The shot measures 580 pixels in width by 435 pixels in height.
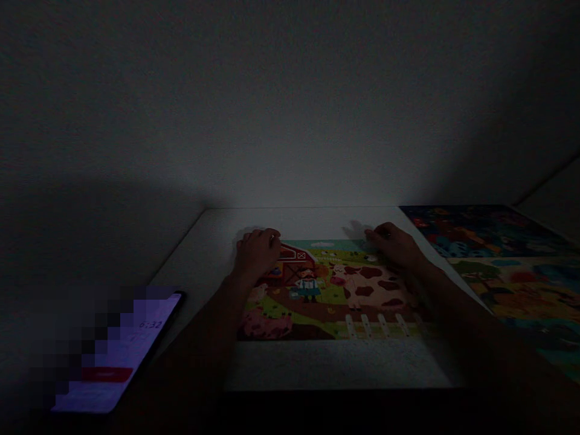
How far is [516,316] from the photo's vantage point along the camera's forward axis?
263 millimetres

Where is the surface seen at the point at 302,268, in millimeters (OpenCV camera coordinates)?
(25, 131, 363)

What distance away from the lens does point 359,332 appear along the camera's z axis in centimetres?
26.2

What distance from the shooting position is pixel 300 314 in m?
0.287

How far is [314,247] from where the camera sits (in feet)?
1.336

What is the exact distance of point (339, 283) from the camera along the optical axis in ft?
1.077

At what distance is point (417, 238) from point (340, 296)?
26.4 cm

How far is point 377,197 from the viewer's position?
0.555 meters

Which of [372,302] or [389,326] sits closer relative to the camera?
[389,326]

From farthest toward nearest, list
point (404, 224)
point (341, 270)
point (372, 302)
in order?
point (404, 224), point (341, 270), point (372, 302)

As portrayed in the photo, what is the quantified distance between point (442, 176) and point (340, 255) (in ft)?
1.497

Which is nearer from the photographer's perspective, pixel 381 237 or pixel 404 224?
pixel 381 237

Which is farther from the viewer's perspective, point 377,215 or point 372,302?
point 377,215

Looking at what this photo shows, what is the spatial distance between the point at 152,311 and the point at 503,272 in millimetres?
615

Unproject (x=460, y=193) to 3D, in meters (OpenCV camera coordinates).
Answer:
(0.512, -0.093, 0.533)

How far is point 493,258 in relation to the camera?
362 mm

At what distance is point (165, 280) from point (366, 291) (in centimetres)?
36.7

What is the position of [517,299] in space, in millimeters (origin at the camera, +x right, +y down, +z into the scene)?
(375, 180, 285)

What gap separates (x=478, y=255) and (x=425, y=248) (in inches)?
4.14

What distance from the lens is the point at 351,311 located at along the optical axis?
286 mm

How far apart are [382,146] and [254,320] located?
2.040 ft

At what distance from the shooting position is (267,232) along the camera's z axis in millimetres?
388

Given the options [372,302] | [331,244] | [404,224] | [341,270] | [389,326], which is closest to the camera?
[389,326]
